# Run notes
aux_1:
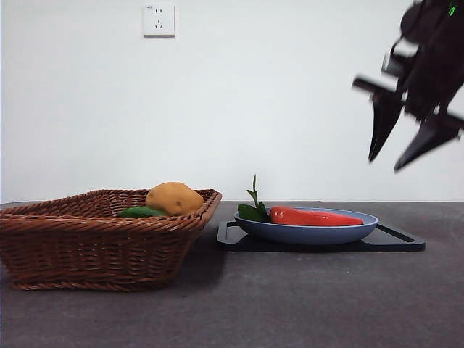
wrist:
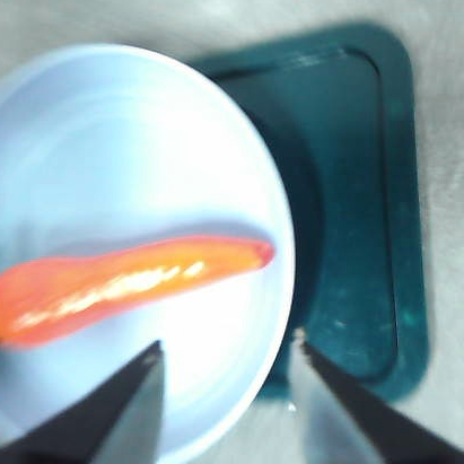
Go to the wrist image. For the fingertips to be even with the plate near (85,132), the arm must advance 15.6 cm.
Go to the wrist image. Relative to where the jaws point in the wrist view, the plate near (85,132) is 3.7 cm up.
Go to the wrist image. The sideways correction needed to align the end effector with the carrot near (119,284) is 4.9 cm to the left.
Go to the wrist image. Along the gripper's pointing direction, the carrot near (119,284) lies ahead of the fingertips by 9.9 cm.
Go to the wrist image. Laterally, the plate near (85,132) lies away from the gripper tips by 7.3 cm to the left.
